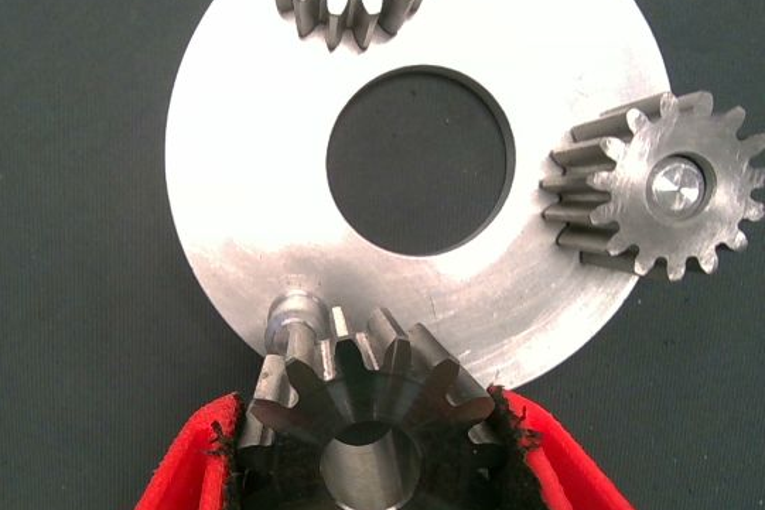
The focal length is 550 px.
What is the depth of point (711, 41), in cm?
14.9
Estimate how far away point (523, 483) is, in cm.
7.8
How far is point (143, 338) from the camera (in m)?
0.16
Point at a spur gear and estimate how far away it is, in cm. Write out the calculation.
Pixel: (656, 185)
Edge pixels: (653, 98), (653, 270)
Size in the image = 270 - 98 = 172 px
True size ≈ 3.8 cm
Depth = focal length · true size / size in the image = 550 · 3.8 / 172 = 12.2 cm
